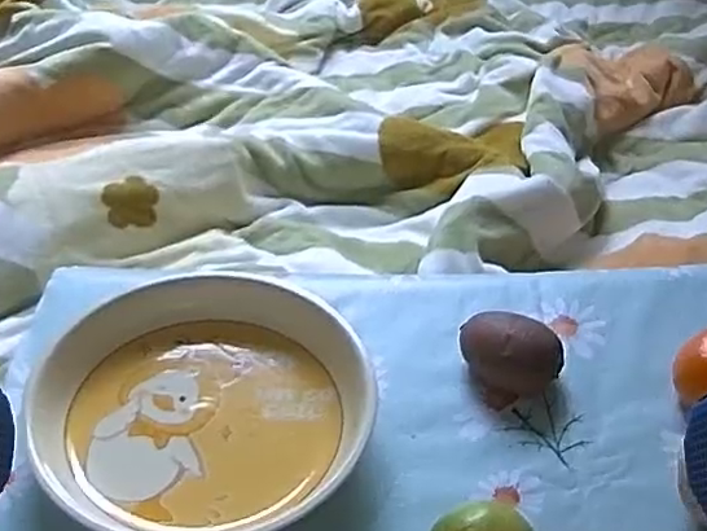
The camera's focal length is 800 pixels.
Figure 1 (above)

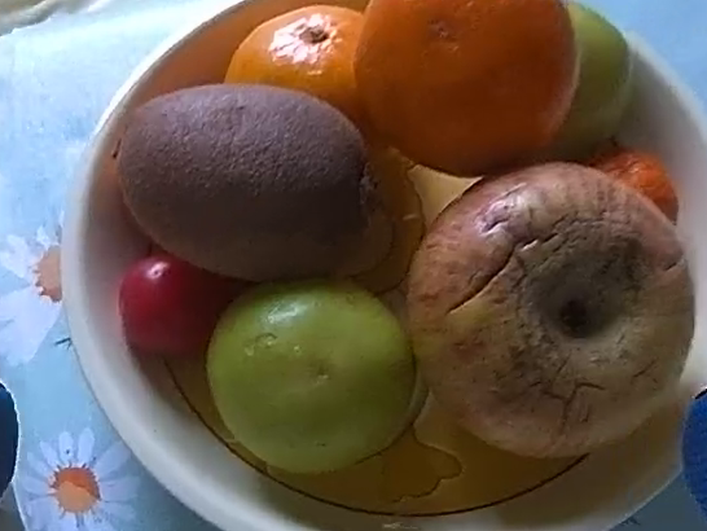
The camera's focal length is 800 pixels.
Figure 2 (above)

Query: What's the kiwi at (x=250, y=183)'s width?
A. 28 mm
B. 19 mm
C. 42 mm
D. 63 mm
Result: D.
